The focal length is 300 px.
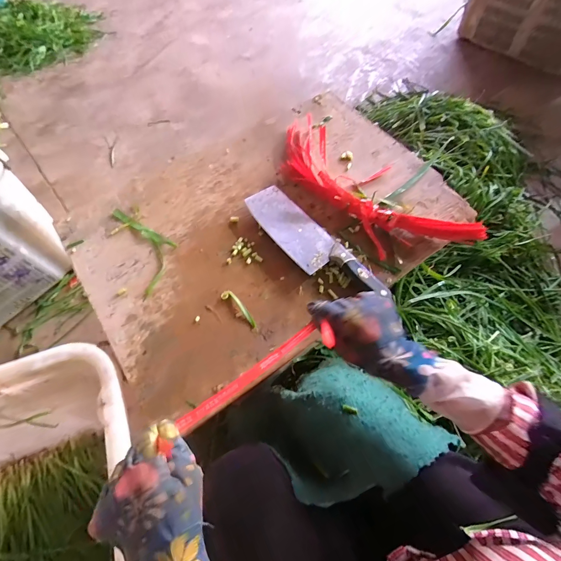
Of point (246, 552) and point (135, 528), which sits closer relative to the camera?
point (135, 528)

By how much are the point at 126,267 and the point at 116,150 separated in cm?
91.0

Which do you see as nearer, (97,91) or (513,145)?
(513,145)

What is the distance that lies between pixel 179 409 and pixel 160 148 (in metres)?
1.072

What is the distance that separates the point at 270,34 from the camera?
1.661 m

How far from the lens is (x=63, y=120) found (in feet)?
4.092

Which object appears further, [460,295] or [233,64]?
[233,64]

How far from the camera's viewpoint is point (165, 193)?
1.825 ft

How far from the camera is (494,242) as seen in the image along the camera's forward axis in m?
0.830

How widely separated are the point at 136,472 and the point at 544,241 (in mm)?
1137

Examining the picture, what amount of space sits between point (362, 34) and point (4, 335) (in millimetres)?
1959

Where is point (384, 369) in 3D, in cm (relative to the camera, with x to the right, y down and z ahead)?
(11.3, 9.7, 33.2)

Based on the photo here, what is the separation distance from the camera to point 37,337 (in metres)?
0.815

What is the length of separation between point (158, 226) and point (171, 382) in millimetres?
262

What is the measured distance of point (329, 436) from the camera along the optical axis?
0.372 metres

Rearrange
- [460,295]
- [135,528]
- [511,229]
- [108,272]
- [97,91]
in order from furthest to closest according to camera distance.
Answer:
1. [97,91]
2. [511,229]
3. [460,295]
4. [108,272]
5. [135,528]

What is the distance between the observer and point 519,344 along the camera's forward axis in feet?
2.265

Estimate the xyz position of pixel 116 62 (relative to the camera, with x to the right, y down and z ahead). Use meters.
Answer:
(-0.783, -1.040, 1.456)

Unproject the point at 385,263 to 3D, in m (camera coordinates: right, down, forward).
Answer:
(0.168, -0.027, 0.487)

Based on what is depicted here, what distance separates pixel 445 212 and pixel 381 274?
0.181m

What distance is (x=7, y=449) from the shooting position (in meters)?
0.665

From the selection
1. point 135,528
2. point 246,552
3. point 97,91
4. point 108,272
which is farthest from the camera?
point 97,91

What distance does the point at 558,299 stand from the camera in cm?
82.3
